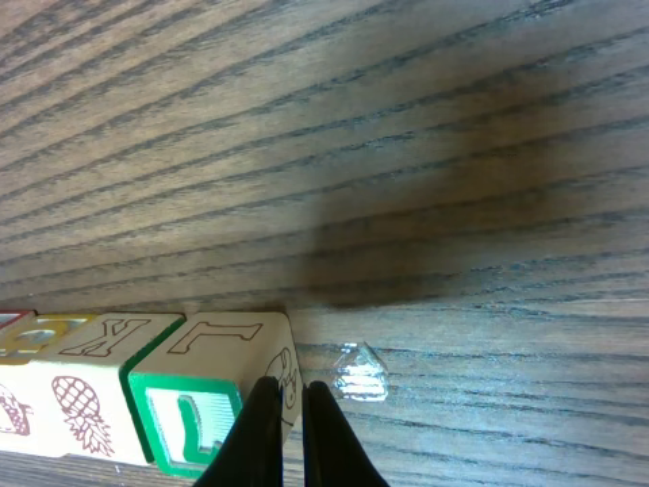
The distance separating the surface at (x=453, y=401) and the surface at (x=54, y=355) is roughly 10.5 cm.
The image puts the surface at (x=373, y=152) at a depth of 9.8 cm.
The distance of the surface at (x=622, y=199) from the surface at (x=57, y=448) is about 15.1 cm.
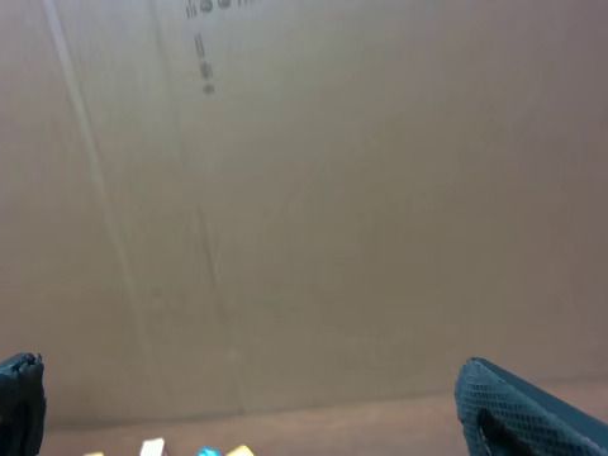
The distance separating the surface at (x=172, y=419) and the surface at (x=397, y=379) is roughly 38.4 cm.
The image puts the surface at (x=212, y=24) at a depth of 52.5 cm.
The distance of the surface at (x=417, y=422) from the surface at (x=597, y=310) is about 30.1 cm.
